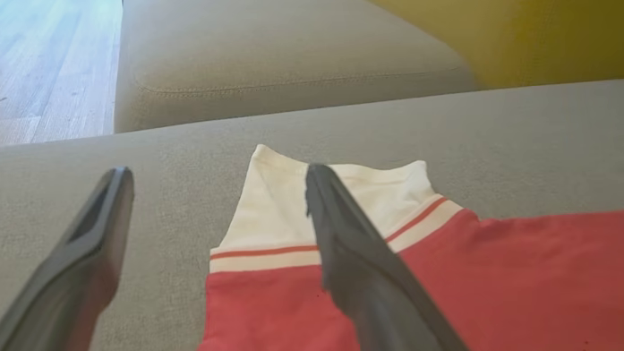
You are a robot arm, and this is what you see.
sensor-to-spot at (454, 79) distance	754 mm
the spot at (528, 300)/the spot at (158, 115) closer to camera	the spot at (528, 300)
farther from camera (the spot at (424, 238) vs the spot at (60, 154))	the spot at (60, 154)
